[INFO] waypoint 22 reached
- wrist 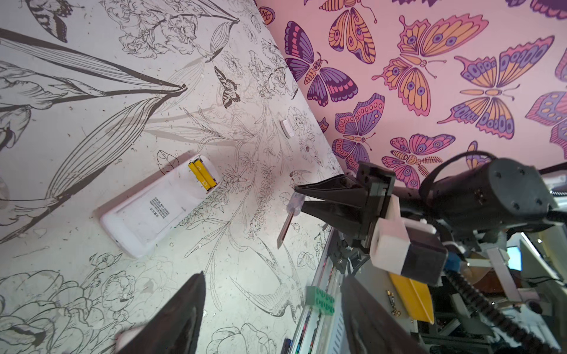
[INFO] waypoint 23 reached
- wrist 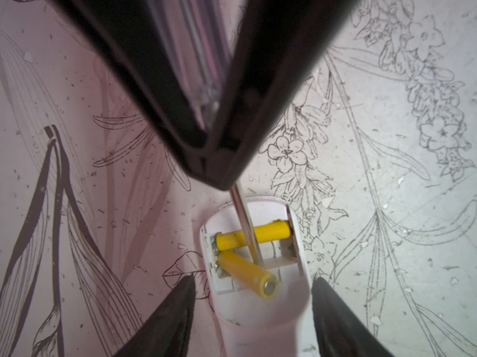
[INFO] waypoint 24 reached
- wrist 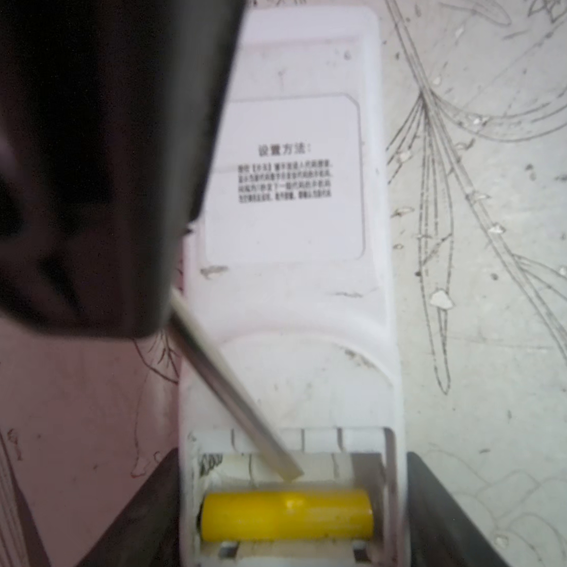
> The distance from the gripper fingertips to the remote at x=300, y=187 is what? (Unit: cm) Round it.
7
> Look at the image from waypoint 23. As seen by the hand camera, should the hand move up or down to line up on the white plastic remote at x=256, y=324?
down
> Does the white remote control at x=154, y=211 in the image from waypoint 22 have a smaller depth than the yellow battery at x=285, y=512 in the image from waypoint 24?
No
